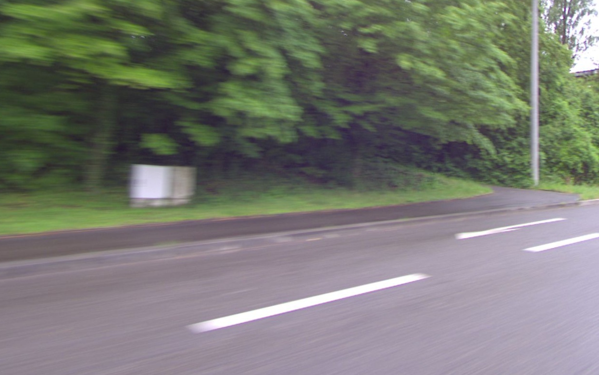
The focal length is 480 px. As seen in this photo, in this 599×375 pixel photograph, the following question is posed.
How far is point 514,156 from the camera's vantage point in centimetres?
2339

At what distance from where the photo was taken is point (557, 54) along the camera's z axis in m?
24.1

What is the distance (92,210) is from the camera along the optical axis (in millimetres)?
10970

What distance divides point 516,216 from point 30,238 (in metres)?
11.0

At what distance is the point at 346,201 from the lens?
13.6 meters

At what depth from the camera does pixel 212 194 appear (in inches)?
552

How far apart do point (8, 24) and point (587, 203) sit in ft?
56.9

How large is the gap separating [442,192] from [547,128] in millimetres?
11316

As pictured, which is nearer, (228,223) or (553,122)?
(228,223)

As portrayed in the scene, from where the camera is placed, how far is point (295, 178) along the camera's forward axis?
52.9 ft

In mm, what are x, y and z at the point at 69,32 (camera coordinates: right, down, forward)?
(-4257, -2780, 9160)

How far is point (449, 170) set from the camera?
24512 mm

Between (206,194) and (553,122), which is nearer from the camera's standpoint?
(206,194)

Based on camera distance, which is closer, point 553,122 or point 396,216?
point 396,216

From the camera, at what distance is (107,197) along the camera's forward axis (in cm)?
1229

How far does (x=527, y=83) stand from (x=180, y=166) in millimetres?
19499

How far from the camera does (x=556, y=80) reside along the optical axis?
985 inches

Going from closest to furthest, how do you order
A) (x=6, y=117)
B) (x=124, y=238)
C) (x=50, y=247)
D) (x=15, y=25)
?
(x=50, y=247) → (x=124, y=238) → (x=15, y=25) → (x=6, y=117)

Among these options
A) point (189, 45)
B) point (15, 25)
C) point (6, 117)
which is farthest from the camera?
point (189, 45)

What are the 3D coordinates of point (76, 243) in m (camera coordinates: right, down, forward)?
(-3.39, 0.81, 7.73)

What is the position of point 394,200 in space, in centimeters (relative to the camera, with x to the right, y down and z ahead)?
(293, 39, 1447)

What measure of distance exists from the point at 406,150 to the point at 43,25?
71.3 ft

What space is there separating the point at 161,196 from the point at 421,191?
9046 millimetres
